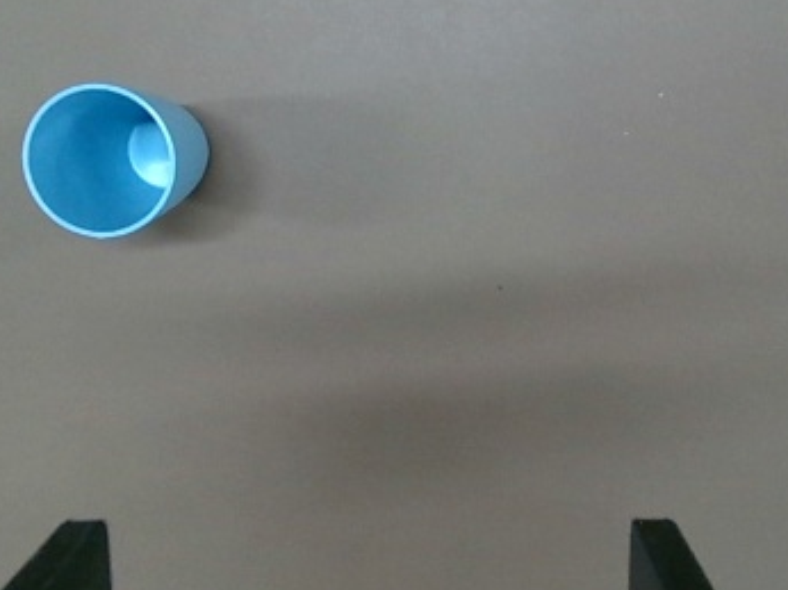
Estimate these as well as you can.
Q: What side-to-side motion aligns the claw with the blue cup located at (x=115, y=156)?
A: 17.8 centimeters left, approximately.
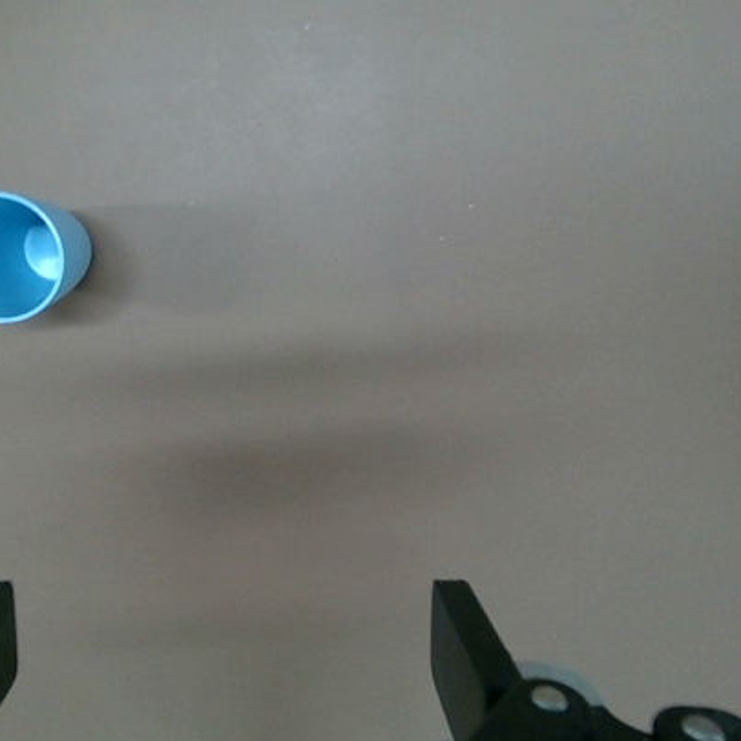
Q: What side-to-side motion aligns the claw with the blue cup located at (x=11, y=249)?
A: 17.4 centimeters left, approximately.
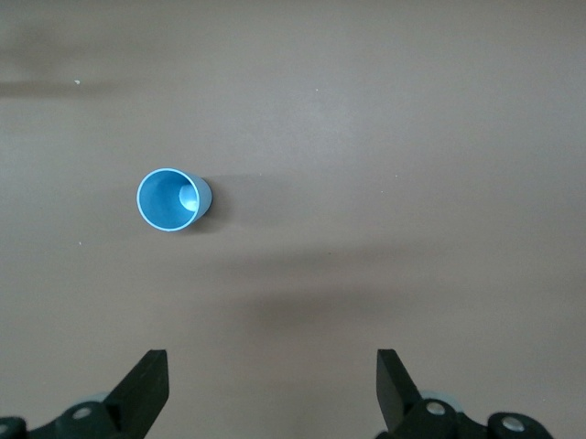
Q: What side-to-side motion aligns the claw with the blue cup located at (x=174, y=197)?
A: 16.9 centimeters left, approximately.
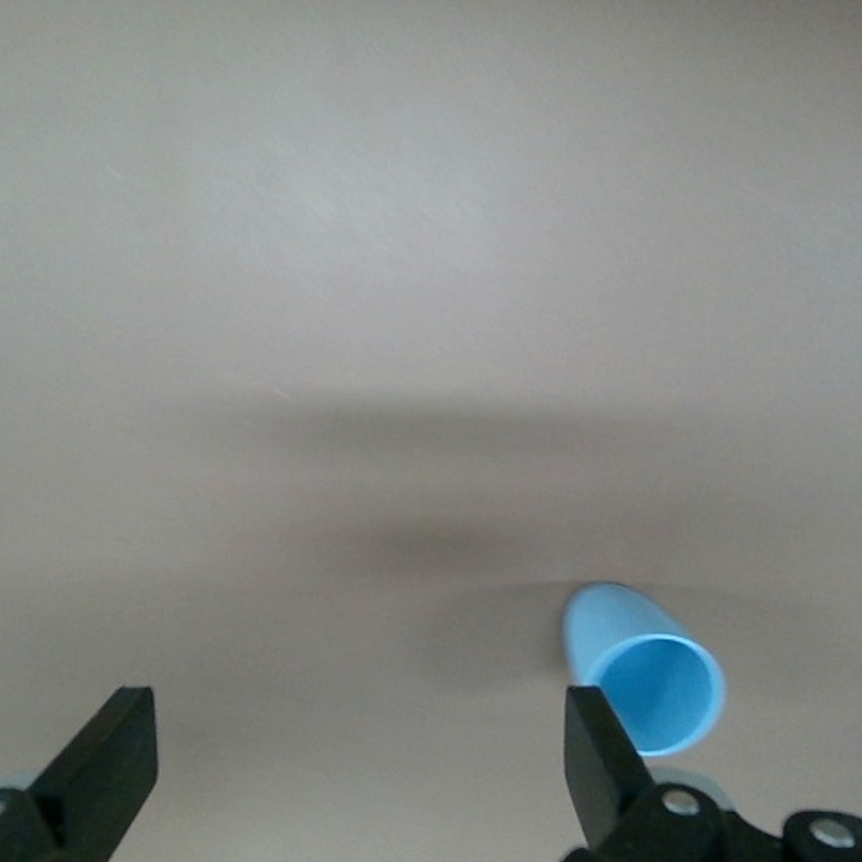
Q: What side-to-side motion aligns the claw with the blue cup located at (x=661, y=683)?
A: 18.0 centimeters right, approximately.
